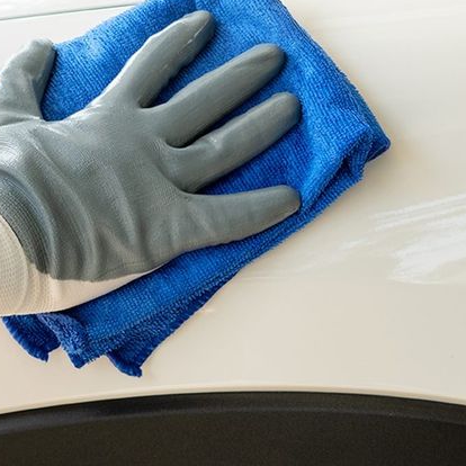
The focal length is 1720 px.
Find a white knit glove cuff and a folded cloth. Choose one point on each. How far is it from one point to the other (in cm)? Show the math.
White knit glove cuff: pixel (6, 265), depth ≈ 97.6 cm
Folded cloth: pixel (286, 162), depth ≈ 102.4 cm
Offset in the image plane ≈ 17.0 cm
Depth offset = 102.4 - 97.6 = 4.8 cm
Total distance = √(offset in the image plane² + depth offset²) = √(17.0² + 4.8²) = 17.7 cm
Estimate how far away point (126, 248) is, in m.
0.994
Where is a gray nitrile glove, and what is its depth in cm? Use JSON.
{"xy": [109, 173], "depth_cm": 100.4}
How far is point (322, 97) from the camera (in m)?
1.009
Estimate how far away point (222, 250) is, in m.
1.003
